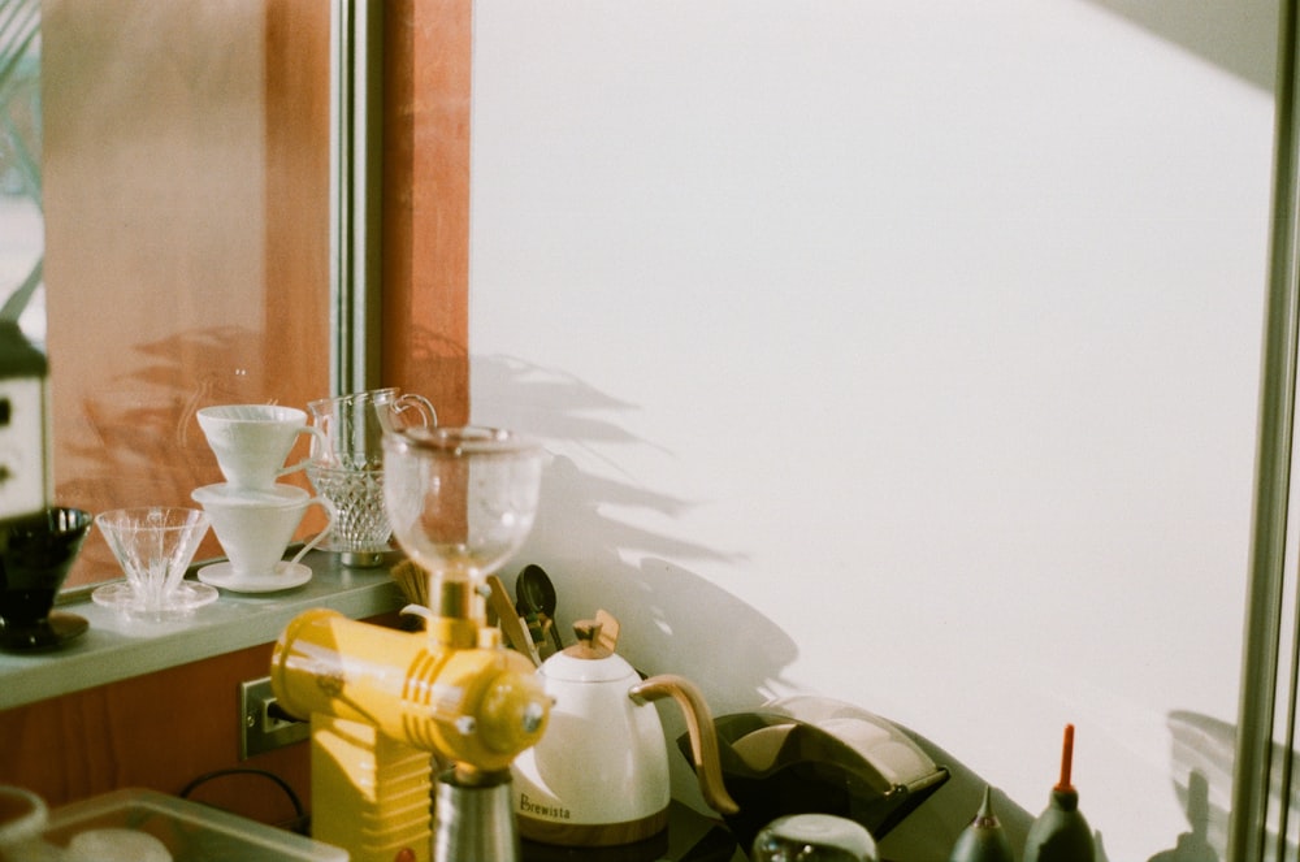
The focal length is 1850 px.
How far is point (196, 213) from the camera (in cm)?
187.9
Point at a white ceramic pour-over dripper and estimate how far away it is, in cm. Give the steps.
Position in the image: (259, 535)
Edge pixels: (219, 541), (333, 523)
Size in the image = sqrt((333 - 219)^2 + (541 - 523)^2) = 115 px
Physical size ≈ 11.5 cm
Distance from the camera = focal length * physical size / size in the image = 1850 * 11.5 / 115 = 185.0 cm
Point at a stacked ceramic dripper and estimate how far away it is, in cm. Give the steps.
Position in the image: (256, 497)
Edge pixels: (252, 404), (261, 592)
Size in the image = sqrt((261 - 252)^2 + (592 - 404)^2) = 188 px
Physical size ≈ 18.6 cm
Distance from the camera = focal length * physical size / size in the image = 1850 * 18.6 / 188 = 183.0 cm
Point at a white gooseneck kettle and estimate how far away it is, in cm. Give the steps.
Position in the image: (607, 750)
Edge pixels: (573, 844), (636, 672)
Size in the image = sqrt((636 - 573)^2 + (844 - 672)^2) = 183 px
Physical size ≈ 16.7 cm
Distance from the camera = focal length * physical size / size in the image = 1850 * 16.7 / 183 = 168.8 cm
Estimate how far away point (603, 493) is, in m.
1.905
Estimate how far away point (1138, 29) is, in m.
1.558
